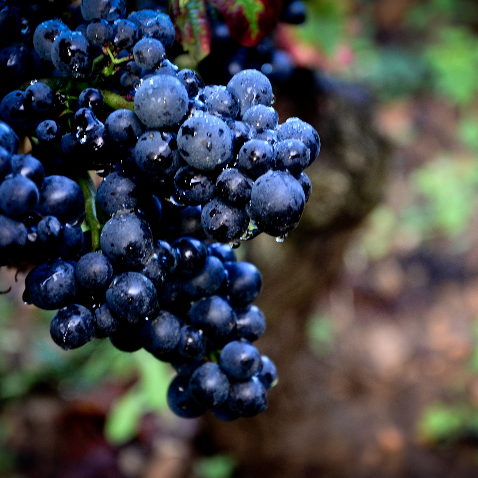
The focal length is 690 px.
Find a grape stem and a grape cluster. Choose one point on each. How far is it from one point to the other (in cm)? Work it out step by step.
Grape stem: pixel (91, 208), depth ≈ 18.3 cm
Grape cluster: pixel (166, 313), depth ≈ 19.0 cm
Offset across the image ≈ 3.5 cm
Depth offset = 19.0 - 18.3 = 0.7 cm
Distance = √(offset across the image² + depth offset²) = √(3.5² + 0.7²) = 3.6 cm
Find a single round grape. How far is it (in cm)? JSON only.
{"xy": [276, 202], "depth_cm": 15.9}
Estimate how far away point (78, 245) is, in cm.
18.1
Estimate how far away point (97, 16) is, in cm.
18.0
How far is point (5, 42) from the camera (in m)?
0.187
